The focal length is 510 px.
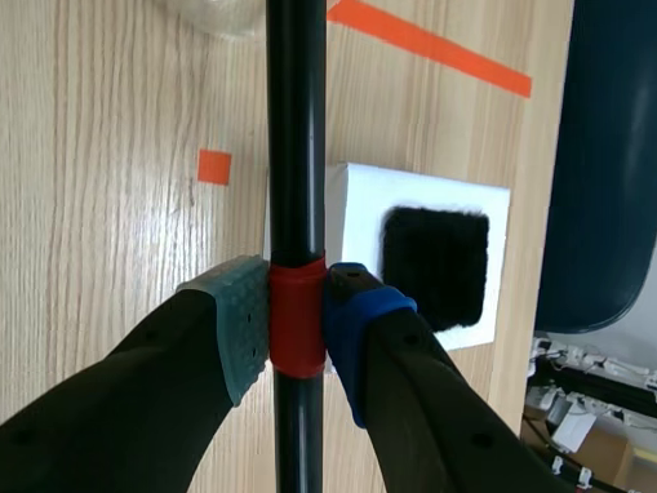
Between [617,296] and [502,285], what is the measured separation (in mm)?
147

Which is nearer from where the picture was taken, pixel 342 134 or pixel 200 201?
pixel 200 201

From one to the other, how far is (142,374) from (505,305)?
48.4cm

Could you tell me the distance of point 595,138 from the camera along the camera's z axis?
0.540 m

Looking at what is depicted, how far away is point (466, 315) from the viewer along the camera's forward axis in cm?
33.8

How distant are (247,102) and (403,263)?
0.439 ft

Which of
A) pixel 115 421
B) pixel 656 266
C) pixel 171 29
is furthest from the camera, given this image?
pixel 656 266

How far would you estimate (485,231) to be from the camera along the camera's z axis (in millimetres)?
339

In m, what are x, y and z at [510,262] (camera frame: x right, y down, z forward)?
(0.184, 0.016, 0.504)

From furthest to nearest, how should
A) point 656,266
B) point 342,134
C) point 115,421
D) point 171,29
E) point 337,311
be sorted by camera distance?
1. point 656,266
2. point 342,134
3. point 171,29
4. point 337,311
5. point 115,421

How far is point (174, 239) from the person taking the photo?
290 millimetres

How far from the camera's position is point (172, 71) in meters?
0.278

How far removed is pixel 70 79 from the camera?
24.9 centimetres

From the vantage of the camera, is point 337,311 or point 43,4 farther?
point 43,4

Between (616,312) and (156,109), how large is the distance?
51.1cm

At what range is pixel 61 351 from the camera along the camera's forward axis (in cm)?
26.1

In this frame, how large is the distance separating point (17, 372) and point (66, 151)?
11.2cm

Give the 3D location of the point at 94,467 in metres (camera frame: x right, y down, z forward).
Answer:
(-0.029, 0.028, 0.063)

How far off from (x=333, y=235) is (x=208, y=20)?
0.133 m

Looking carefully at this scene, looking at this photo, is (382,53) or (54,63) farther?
(382,53)

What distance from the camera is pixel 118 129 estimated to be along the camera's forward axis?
26.5 cm

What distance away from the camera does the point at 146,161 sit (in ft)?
0.904

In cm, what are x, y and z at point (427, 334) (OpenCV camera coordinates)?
(1.8, 1.6, 9.0)
